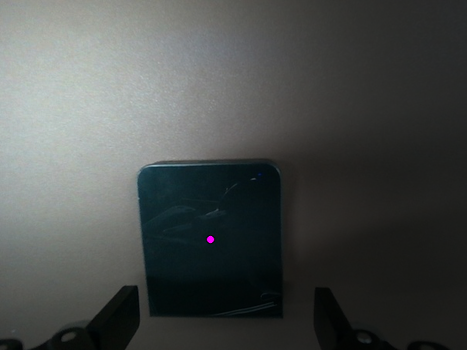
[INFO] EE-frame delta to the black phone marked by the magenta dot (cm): 0.9 to the left, 3.4 up, 1.0 back
